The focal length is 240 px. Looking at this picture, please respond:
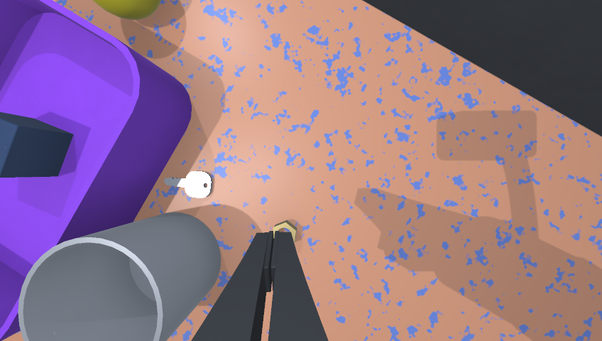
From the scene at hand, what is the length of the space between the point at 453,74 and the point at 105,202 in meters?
0.292

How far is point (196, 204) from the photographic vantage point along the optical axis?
0.213 meters

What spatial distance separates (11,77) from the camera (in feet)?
0.722

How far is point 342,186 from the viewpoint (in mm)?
206

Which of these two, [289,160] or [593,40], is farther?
[593,40]

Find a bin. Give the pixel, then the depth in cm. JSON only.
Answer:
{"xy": [89, 109], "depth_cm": 21.6}

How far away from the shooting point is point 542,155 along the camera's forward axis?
197 millimetres

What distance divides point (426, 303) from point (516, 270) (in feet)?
0.260

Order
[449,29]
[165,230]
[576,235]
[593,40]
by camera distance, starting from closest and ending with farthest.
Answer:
[165,230] → [576,235] → [593,40] → [449,29]

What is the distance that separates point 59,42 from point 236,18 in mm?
165

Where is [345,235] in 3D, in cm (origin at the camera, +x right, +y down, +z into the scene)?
(3.8, 5.6, 20.6)

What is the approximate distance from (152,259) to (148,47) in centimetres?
18.9

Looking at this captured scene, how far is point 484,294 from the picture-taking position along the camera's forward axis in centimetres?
19.9

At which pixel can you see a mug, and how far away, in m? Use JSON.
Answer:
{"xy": [117, 286], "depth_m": 0.195}

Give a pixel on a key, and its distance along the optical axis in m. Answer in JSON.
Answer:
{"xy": [193, 183], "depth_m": 0.210}

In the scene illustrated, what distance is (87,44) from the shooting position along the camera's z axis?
0.709 feet

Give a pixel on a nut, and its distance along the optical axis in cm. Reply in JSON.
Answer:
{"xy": [287, 225], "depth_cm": 19.8}

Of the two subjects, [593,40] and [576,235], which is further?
[593,40]

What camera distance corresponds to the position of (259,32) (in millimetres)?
211

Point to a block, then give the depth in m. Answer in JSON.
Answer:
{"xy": [30, 147], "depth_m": 0.188}

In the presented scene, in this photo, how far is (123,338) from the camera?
16.7 centimetres

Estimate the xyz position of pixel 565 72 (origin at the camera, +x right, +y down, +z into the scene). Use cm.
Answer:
(48.9, -18.1, 44.0)
